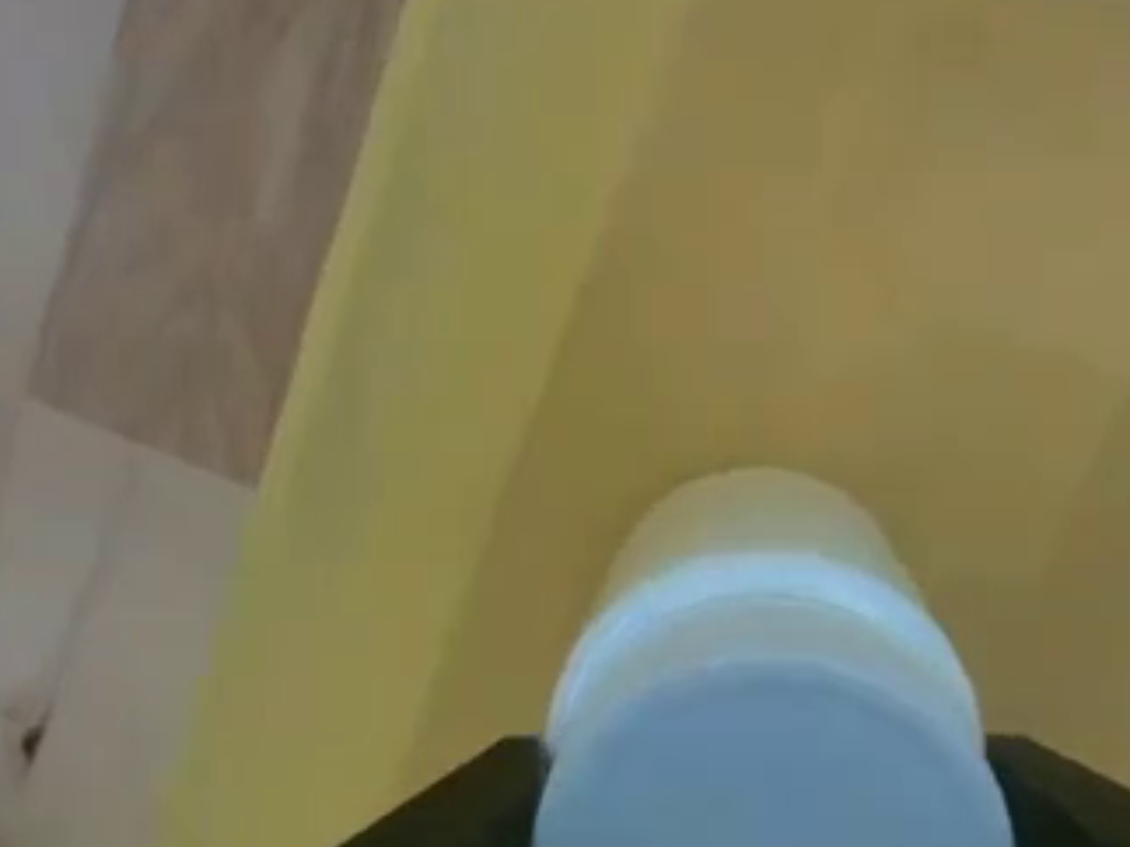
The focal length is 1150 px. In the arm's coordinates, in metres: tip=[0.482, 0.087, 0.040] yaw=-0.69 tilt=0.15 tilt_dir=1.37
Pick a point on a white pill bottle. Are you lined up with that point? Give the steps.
White pill bottle: at (760, 789)
Spot straight below the gripper: (768, 780)
Gap right in the image: about -0.002 m
Gap up in the image: about 0.010 m
Image right, in the arm's axes = (cos(yaw), sin(yaw)) = (cos(-0.69), sin(-0.69)) = (0.771, -0.637)
Image up, in the arm's axes = (-sin(yaw), cos(yaw)) = (0.637, 0.771)
Move = gap right * image right + gap up * image up = -0.002 * (0.771, -0.637) + 0.010 * (0.637, 0.771) = (0.005, 0.009) m
New position = tip + move = (0.482, 0.087) + (0.005, 0.009) = (0.487, 0.096) m
Length of the move = sqrt(0.005^2 + 0.009^2) = 0.010 m
Lined up (within 0.02 m)? 0.010 < 0.02, so yes
